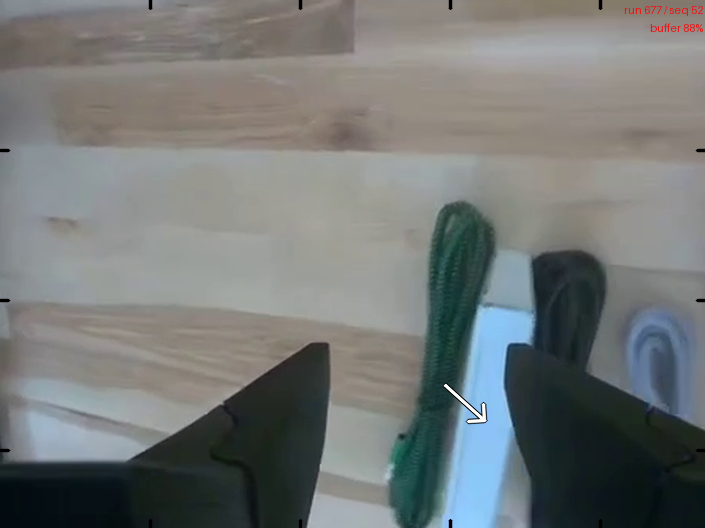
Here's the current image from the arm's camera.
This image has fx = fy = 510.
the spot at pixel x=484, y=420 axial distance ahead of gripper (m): 0.04
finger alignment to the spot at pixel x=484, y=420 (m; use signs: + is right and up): [+0.02, -0.04]
